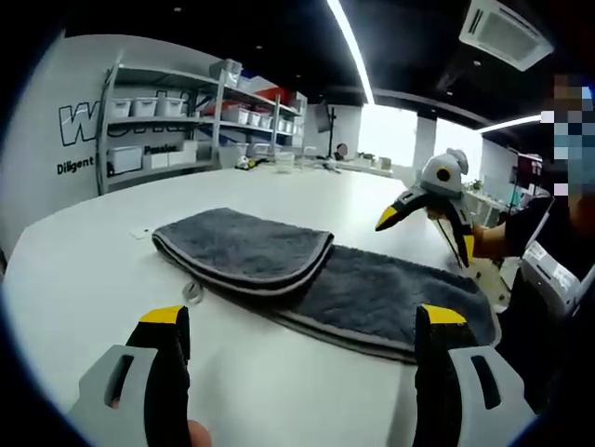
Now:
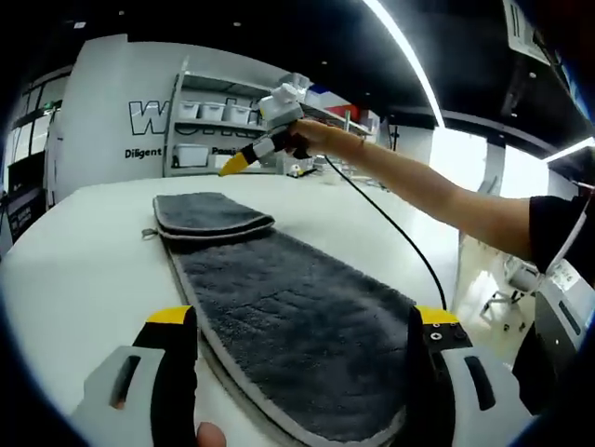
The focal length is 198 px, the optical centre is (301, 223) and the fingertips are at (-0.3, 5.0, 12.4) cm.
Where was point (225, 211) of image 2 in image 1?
[267, 234]
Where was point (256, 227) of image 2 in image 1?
[326, 248]
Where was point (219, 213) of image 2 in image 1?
[265, 239]
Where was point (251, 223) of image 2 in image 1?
[324, 247]
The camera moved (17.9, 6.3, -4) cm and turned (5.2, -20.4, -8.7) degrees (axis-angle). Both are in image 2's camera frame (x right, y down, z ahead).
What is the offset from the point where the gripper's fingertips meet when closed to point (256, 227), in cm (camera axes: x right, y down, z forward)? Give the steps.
In image 1: (326, 248)
Lens distortion: small
Corrected for the turn = (326, 248) rotated by (-5.2, 20.4, 8.7) degrees = (399, 281)
Shift in x = 399 − 256 = 143 px
Pixels from centre = 399 − 301 = 98 px
Depth = (focal length × move right − pixels from centre × move ahead) / shift = (198 × 17.9 − 98 × (-4)) / 143 = (3544.2 − (-392)) / 143 = 3936.2 / 143 = 27.5 cm
Right of the camera ≈ -6.4 cm
Down from the camera ≈ 0.6 cm
Offset = (right, down, depth) − fingertips = (-6.4, 0.6, 27.5) − (-0.3, 5.0, 12.4) = (-6.1, -4.4, 15.1) cm
Between the fingers? no
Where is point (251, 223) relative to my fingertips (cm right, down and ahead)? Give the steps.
In image 1: (324, 247)
Lens distortion: small
Corrected for the turn = (324, 247) rotated by (-5.2, 20.4, 8.7) degrees = (397, 279)
Shift in x = 397 − 251 = 146 px
Pixels from centre = 397 − 301 = 96 px
Depth = (focal length × move right − pixels from centre × move ahead) / shift = (198 × 17.9 − 96 × (-4)) / 146 = (3544.2 − (-384)) / 146 = 3928.2 / 146 = 26.9 cm
Right of the camera ≈ -6.9 cm
Down from the camera ≈ 0.1 cm
Offset = (right, down, depth) − fingertips = (-6.9, 0.1, 26.9) − (-0.3, 5.0, 12.4) = (-6.6, -4.9, 14.5) cm
Between the fingers? no
